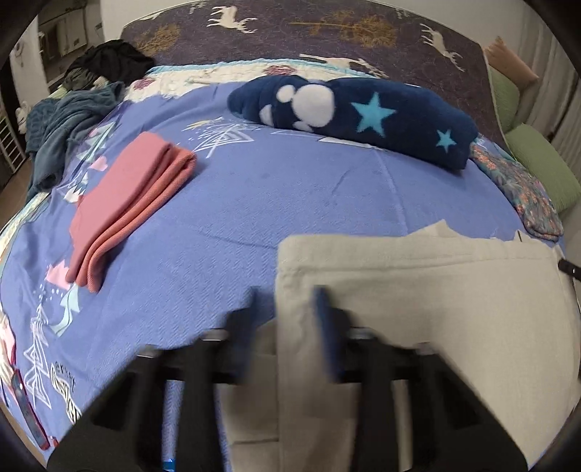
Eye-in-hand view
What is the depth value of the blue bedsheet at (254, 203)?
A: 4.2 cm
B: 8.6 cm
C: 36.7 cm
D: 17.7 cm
D

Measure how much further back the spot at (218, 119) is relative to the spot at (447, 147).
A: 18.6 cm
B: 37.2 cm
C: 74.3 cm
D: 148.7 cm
A

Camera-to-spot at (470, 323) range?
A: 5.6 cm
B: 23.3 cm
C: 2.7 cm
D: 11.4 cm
D

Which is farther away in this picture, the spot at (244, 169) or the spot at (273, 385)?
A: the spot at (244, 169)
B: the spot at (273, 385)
A

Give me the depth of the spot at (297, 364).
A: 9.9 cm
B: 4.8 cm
A

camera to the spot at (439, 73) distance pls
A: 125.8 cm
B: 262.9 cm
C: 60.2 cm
C

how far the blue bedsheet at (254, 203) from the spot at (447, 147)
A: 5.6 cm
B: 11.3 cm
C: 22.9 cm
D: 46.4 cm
C

